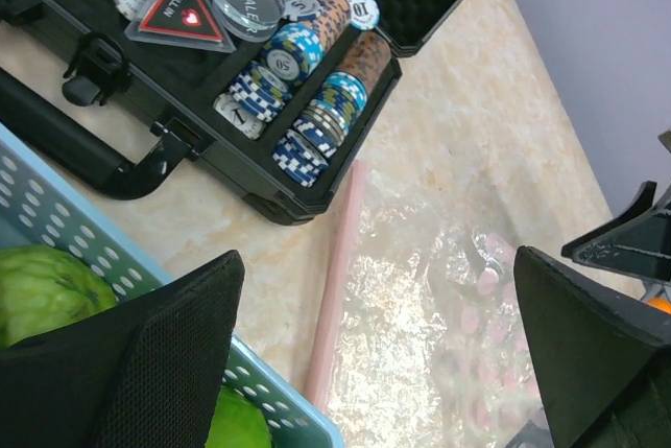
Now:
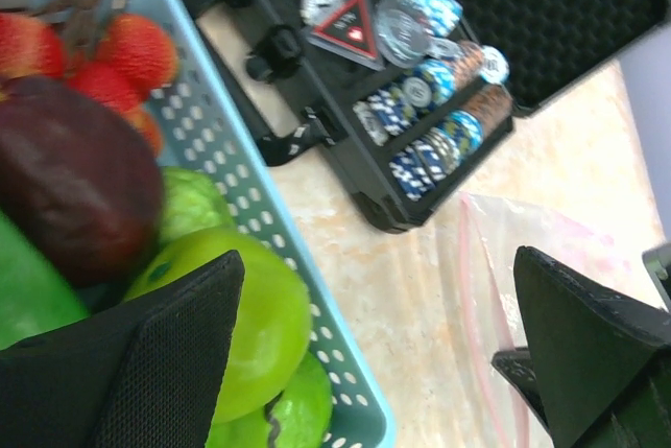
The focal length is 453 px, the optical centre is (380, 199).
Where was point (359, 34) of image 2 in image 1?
[195, 17]
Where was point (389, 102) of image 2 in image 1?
[253, 87]
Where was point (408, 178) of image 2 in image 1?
[296, 165]
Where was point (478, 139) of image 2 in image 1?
[362, 98]
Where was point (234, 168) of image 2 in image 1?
[78, 230]
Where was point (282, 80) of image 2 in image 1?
[119, 95]
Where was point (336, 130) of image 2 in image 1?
[198, 137]
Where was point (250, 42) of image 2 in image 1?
[64, 58]
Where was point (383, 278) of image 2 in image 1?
[302, 271]
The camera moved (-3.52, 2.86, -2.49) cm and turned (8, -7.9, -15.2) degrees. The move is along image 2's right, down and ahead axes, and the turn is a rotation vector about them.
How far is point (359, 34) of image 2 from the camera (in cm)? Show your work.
Same point in image 1: (195, 17)
Lens distortion: small
With the camera's turn undone = (195, 17) rotated by (-8, 7.9, 15.2) degrees = (312, 62)
Disparity in x = 312 - 359 = -47 px
Pixels from centre = 312 - 380 = -68 px
Depth = (focal length × move right - pixels from centre × move ahead) / disparity = (453 × (-3.52) - (-68) × (-2.49)) / (-47) = (-1594.56 - 169.32) / (-47) = -1763.88 / (-47) = 37.5 cm
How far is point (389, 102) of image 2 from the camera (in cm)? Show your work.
Same point in image 1: (253, 87)
Lens distortion: small
With the camera's turn undone = (253, 87) rotated by (-8, 7.9, 15.2) degrees = (344, 134)
Disparity in x = 344 - 389 = -45 px
Pixels from centre = 344 - 380 = -36 px
Depth = (focal length × move right - pixels from centre × move ahead) / disparity = (453 × (-3.52) - (-36) × (-2.49)) / (-45) = (-1594.56 - 89.64) / (-45) = -1684.2 / (-45) = 37.4 cm
